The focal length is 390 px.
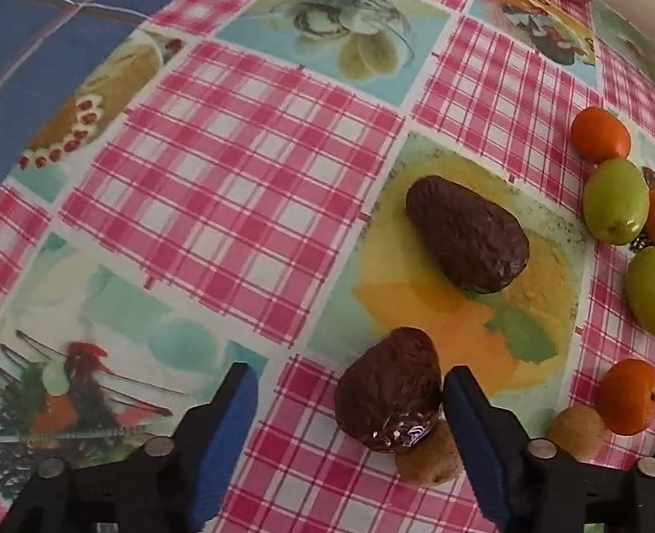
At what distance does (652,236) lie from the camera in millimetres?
179

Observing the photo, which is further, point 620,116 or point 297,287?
point 620,116

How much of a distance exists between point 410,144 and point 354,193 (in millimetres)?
41

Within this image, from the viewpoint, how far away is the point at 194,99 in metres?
0.17

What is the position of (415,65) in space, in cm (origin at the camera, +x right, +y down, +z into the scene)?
(4.9, -11.5, 19.8)

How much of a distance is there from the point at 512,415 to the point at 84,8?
1.077 ft

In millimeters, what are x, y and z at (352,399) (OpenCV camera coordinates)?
(8, 41, 115)

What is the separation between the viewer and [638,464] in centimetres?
5.7

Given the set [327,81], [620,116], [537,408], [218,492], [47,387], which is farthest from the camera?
[620,116]

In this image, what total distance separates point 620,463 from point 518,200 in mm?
150

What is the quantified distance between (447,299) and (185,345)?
0.11m

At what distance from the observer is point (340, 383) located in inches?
4.75

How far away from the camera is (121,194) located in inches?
5.97

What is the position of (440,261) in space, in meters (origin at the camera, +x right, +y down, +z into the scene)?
(0.044, -0.002, 0.147)

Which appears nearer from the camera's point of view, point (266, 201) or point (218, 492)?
point (218, 492)

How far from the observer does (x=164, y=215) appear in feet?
0.50

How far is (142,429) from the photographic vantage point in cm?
12.4

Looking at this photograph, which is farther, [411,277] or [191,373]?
[411,277]

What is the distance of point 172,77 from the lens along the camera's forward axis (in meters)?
0.17

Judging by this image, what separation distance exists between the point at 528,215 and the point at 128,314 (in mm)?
187

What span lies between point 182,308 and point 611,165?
216 millimetres

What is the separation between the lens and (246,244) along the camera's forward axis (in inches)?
5.98

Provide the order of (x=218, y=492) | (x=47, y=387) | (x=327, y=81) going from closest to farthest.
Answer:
(x=218, y=492)
(x=47, y=387)
(x=327, y=81)
